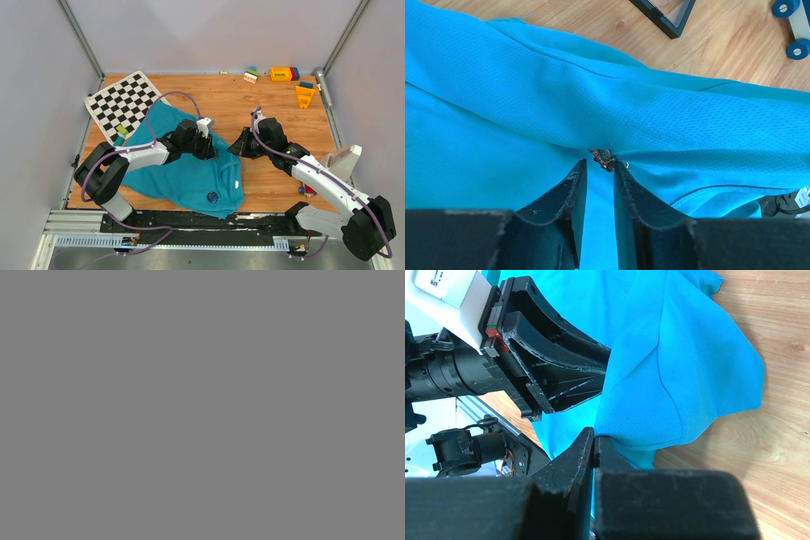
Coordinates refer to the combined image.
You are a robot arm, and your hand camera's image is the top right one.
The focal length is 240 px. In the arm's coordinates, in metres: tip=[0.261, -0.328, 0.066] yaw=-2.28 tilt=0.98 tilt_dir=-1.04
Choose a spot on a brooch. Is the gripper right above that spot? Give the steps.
Brooch: pixel (602, 159)
Where the gripper would land: (600, 165)
Error right in the image: about -0.001 m
Error up in the image: about 0.004 m
Image right, in the arm's axes = (cos(yaw), sin(yaw)) = (cos(-2.28), sin(-2.28)) = (-0.651, -0.759)
Image up, in the arm's axes = (-sin(yaw), cos(yaw)) = (0.759, -0.651)
Move = error right * image right + error up * image up = -0.001 * (-0.651, -0.759) + 0.004 * (0.759, -0.651) = (0.004, -0.002) m
Goal = tip + move = (0.261, -0.328) + (0.004, -0.002) = (0.265, -0.330) m
Distance to move = sqrt(0.004^2 + (-0.002)^2) = 0.004 m
Lined up (within 0.02 m)? 0.004 < 0.02, so yes
